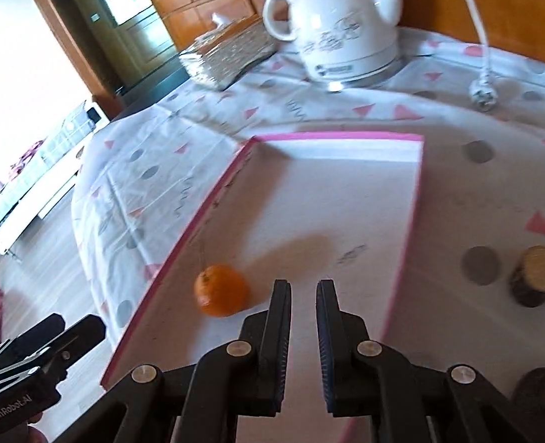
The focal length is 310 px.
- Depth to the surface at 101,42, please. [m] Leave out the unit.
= 3.055
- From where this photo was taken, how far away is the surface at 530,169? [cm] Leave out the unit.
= 19.6
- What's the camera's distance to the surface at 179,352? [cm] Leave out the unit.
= 22.9
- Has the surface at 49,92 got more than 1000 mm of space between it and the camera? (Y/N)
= Y
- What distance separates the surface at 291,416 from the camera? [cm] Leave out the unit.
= 16.8
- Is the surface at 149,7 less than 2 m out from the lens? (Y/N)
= N
